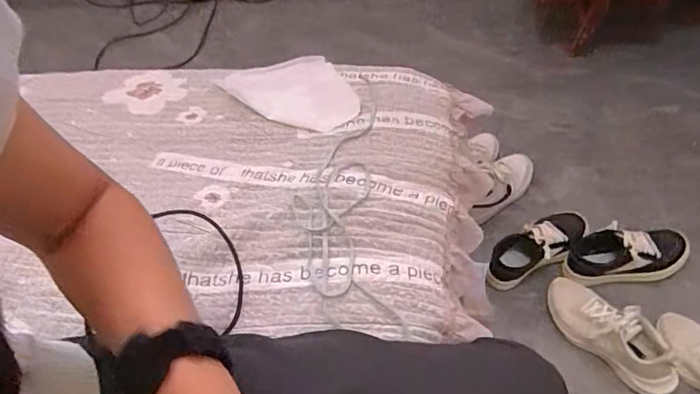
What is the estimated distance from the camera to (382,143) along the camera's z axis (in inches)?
27.45

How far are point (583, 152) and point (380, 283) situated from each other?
1079 millimetres

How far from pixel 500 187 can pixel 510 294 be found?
9.58 inches

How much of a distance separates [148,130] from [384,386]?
21.65 inches

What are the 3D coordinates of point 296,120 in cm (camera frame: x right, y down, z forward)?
(-7.9, -11.3, 74.0)

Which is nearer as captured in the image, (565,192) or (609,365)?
(609,365)

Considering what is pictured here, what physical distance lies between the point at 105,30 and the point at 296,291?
1.637 m

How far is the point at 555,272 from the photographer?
1044 millimetres

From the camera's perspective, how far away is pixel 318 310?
549 millimetres

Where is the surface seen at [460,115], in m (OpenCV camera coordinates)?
(0.174, -0.129, 0.790)

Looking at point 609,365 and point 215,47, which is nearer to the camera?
point 609,365

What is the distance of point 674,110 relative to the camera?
1374 millimetres

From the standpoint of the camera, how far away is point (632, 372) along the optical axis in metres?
0.857

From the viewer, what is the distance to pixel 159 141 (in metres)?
0.759

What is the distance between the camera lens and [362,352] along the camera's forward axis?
1.515 feet

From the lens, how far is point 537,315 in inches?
39.80

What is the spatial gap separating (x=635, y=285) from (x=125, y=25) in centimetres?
177.9

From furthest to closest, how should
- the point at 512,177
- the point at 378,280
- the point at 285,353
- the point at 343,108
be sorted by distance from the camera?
the point at 512,177
the point at 343,108
the point at 378,280
the point at 285,353

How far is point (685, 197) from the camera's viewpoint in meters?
1.166

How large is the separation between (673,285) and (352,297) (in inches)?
32.07

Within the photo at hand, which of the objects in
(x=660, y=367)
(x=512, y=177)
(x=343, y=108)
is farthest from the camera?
(x=512, y=177)

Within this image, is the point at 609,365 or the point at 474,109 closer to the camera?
the point at 474,109

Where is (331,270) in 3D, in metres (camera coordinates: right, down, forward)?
(-0.022, 0.086, 0.582)
